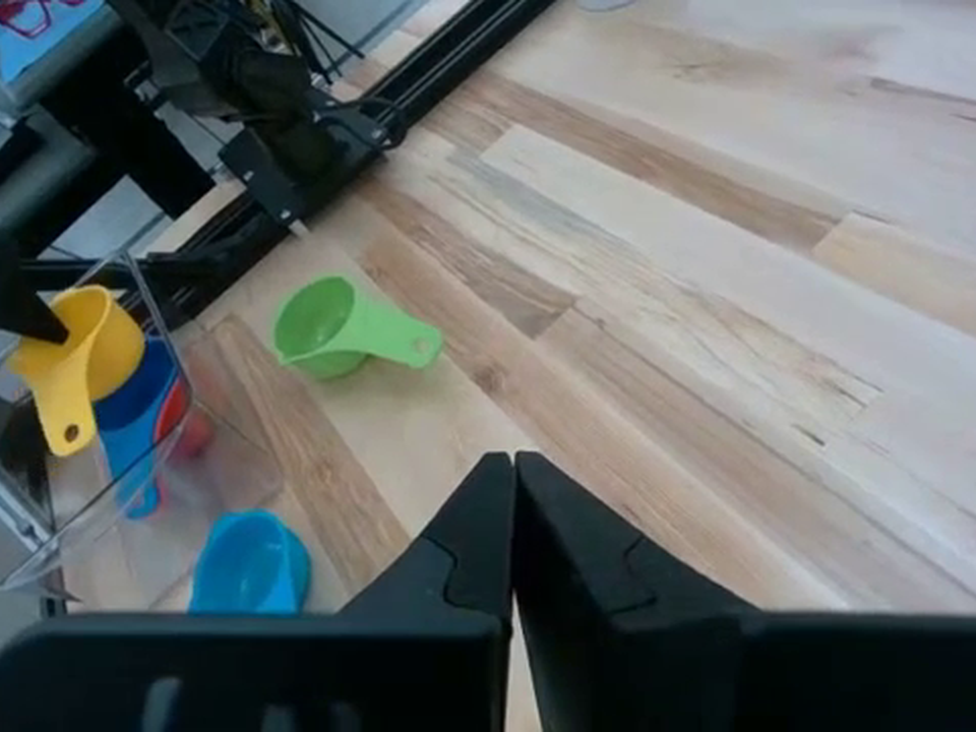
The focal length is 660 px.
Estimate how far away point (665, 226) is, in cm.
41.0
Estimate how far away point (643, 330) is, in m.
0.38
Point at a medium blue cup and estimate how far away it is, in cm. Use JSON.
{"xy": [253, 562], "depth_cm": 39.4}
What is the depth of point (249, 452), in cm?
47.0
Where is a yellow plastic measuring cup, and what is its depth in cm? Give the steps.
Location: (72, 373)
Edges: (39, 411), (123, 309)
Size in pixels = √((123 - 39)² + (411 - 309)²) = 132 px
Real size ≈ 8.6 cm
Depth = focal length × real size / size in pixels = 660 × 8.6 / 132 = 43.0 cm
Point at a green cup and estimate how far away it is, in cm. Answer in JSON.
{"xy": [316, 348], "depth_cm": 47.2}
